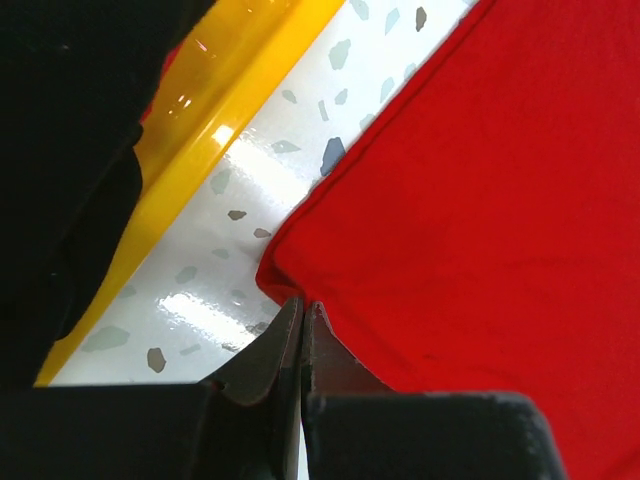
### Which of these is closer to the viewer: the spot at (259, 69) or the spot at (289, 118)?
the spot at (259, 69)

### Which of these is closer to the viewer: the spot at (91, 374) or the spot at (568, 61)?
the spot at (91, 374)

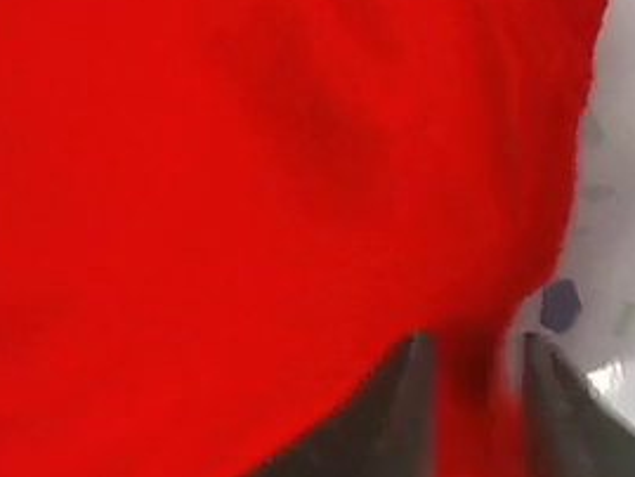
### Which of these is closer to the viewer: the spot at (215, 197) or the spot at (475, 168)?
the spot at (475, 168)

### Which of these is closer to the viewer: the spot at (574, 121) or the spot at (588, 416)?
the spot at (588, 416)

